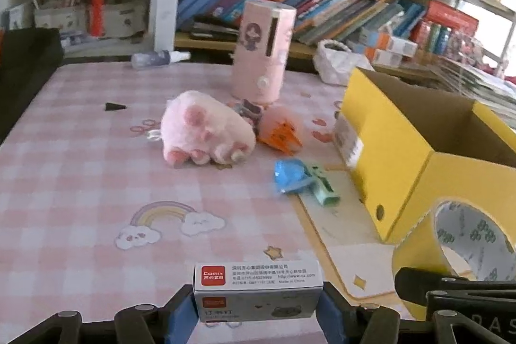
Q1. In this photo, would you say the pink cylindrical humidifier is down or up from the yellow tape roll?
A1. up

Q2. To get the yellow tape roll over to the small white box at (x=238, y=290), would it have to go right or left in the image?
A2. left

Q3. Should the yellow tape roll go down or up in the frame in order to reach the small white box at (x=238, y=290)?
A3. down

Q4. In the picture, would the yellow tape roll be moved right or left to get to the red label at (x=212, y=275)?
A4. left

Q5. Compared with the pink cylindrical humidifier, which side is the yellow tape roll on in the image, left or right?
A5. right

